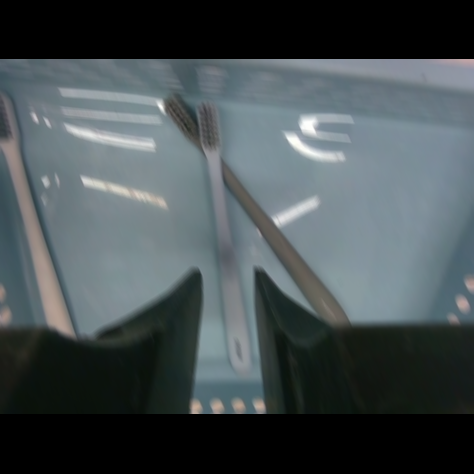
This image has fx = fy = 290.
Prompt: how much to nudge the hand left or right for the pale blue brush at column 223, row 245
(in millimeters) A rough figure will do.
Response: 3 millimetres to the left

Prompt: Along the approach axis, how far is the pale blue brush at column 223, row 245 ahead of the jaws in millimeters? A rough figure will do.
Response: approx. 26 millimetres

